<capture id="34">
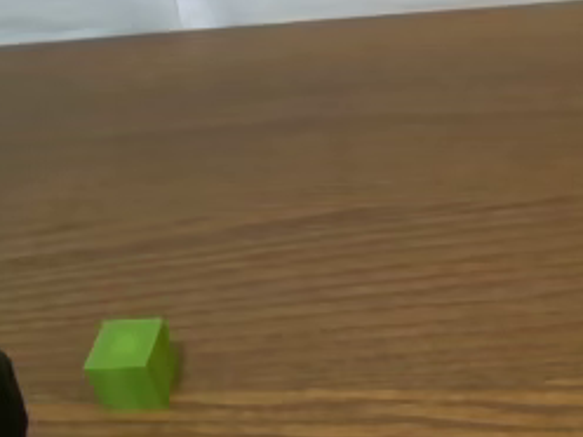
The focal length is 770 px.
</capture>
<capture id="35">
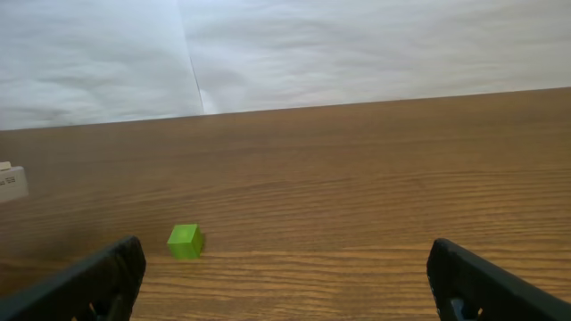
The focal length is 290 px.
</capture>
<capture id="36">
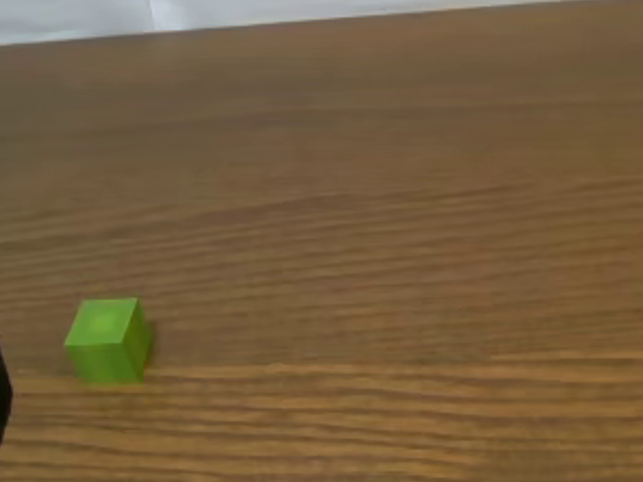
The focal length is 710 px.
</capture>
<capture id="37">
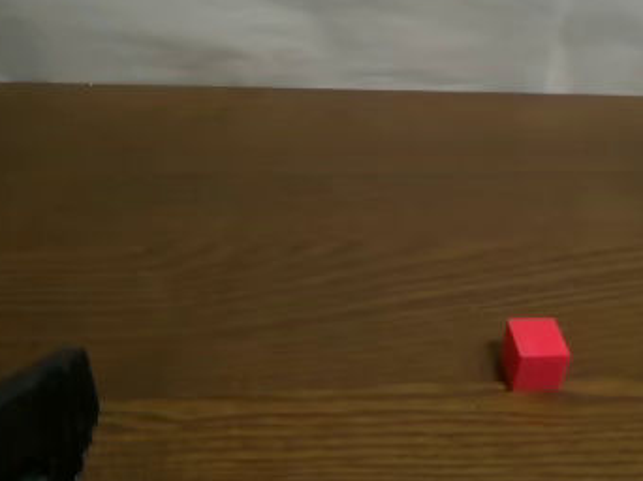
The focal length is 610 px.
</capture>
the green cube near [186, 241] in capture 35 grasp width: 36 mm.
